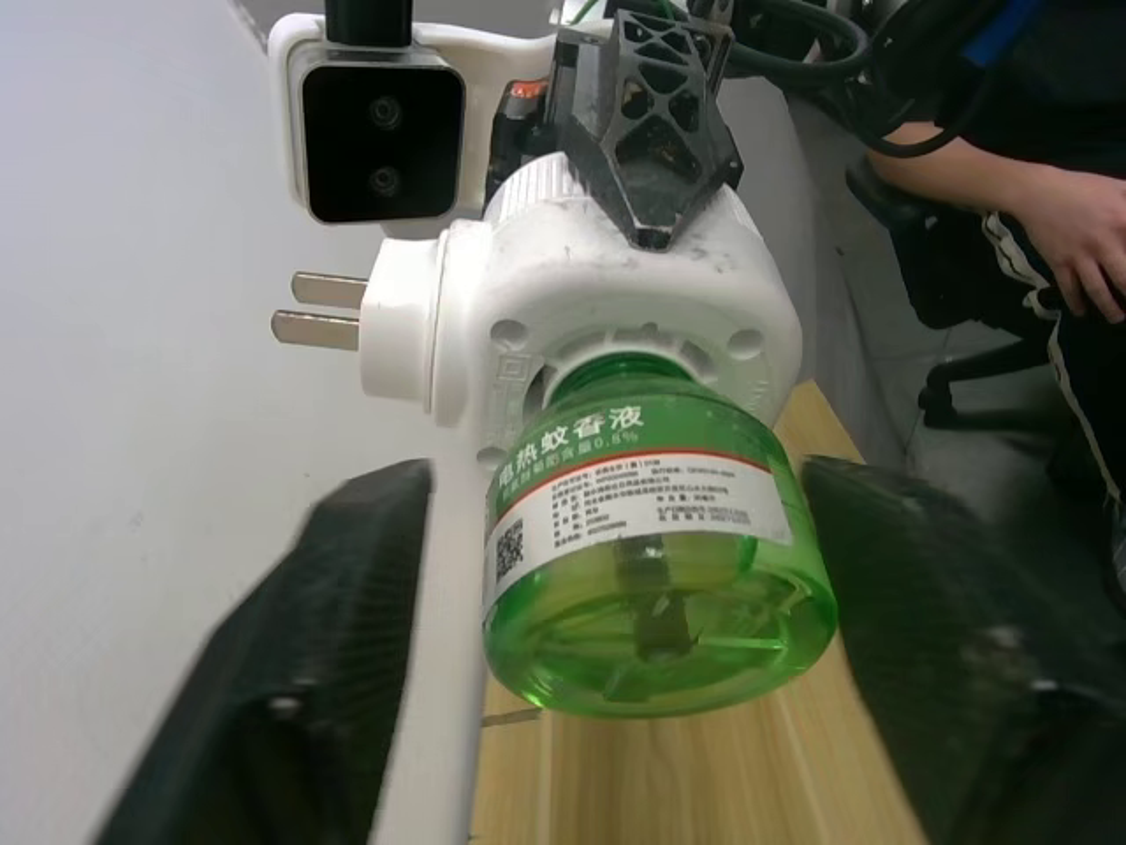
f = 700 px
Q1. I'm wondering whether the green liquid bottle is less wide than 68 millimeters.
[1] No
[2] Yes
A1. 2

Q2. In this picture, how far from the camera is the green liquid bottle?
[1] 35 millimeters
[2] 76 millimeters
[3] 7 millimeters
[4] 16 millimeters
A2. 2

